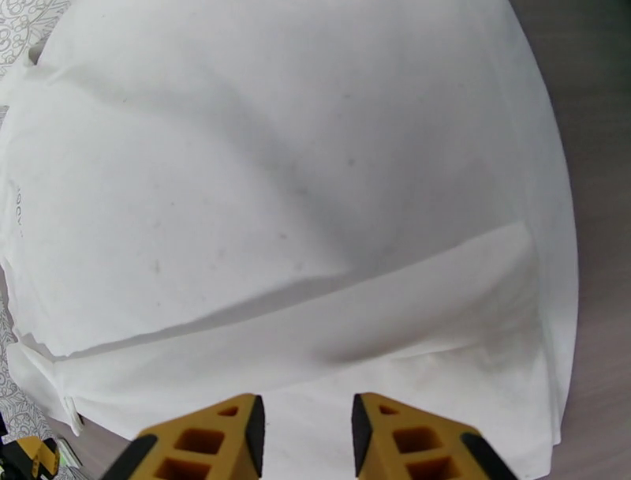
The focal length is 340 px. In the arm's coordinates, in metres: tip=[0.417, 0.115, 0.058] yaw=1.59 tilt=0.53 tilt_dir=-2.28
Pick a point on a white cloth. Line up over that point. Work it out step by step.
White cloth: pixel (303, 204)
Going straight down, the gripper lands at: (365, 350)
Error right in the picture: about -0.027 m
Error up in the picture: about 0.059 m
Picture right, in the arm's axes = (cos(yaw), sin(yaw)) = (cos(1.59), sin(1.59)) = (-0.019, 1.000)
Picture up, in the arm's axes = (-sin(yaw), cos(yaw)) = (-1.000, -0.019)
Move = error right * picture right + error up * picture up = -0.027 * (-0.019, 1.000) + 0.059 * (-1.000, -0.019) = (-0.058, -0.028) m
New position = tip + move = (0.417, 0.115) + (-0.058, -0.028) = (0.359, 0.087) m
Distance to move = sqrt((-0.058)^2 + (-0.028)^2) = 0.064 m
Already lined up (within 0.02 m)? 0.064 >= 0.02, so no
